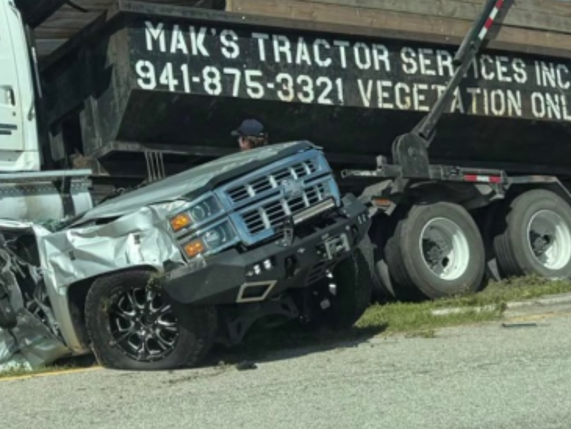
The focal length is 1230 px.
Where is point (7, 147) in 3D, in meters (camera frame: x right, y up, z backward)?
(-2.40, 0.59, -10.51)

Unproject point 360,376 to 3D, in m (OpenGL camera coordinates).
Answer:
(0.51, -1.11, -8.51)

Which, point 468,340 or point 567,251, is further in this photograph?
point 567,251

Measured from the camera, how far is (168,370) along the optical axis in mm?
8966

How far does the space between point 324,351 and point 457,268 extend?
368 centimetres

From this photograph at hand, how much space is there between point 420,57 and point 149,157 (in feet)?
10.6

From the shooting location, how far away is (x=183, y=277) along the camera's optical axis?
846 centimetres

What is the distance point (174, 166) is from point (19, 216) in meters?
1.62

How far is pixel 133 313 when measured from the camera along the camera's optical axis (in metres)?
9.06

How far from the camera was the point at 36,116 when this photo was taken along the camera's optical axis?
10660mm

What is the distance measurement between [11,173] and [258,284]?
9.65ft

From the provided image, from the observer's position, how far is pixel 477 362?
8852 mm

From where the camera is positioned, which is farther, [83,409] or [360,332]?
[360,332]

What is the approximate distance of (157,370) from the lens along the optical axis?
8.99 metres

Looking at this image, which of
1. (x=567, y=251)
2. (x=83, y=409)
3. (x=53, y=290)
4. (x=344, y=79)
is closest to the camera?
(x=83, y=409)

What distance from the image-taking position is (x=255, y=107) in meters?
11.3

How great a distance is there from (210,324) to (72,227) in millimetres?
1331

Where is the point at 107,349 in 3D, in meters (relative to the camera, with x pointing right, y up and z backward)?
(-1.32, -1.01, -9.06)

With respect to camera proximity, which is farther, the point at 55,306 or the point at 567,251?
the point at 567,251

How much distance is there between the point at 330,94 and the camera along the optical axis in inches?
468

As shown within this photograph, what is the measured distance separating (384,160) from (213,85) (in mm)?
2356

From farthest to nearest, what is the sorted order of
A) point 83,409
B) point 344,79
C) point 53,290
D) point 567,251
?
point 567,251, point 344,79, point 53,290, point 83,409

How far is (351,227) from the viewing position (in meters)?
9.37
